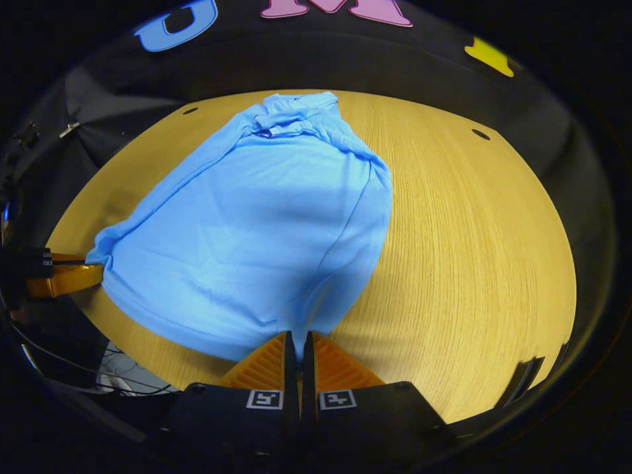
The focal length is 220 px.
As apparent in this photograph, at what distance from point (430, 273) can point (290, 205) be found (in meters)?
0.145

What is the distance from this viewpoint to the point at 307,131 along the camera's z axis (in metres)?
0.274

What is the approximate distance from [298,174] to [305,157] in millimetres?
41

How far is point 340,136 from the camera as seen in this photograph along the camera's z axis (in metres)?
0.258

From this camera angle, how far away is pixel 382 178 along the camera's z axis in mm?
214

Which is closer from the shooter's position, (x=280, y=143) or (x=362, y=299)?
(x=362, y=299)

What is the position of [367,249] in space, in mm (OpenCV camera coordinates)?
(42, 12, 168)

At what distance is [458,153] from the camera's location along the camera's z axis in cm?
27.4

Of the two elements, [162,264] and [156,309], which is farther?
[162,264]

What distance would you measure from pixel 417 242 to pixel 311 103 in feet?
1.337

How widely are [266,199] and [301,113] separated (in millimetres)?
217

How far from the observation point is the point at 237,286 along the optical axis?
0.151m

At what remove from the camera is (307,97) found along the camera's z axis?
15.31 inches

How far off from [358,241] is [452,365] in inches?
5.82

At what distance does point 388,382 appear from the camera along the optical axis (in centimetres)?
10.9

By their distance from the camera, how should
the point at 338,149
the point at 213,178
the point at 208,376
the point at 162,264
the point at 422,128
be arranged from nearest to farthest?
the point at 208,376 < the point at 162,264 < the point at 213,178 < the point at 338,149 < the point at 422,128

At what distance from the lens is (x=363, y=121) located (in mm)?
324

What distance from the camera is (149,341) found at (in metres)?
0.120

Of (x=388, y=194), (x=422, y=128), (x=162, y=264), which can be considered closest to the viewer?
(x=162, y=264)

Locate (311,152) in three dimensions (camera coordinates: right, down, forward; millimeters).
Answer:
(-4, -123, 248)

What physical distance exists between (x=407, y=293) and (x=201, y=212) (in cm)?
21.3

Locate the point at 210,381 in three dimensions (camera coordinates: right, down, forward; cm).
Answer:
(-7.7, 12.6, 10.8)
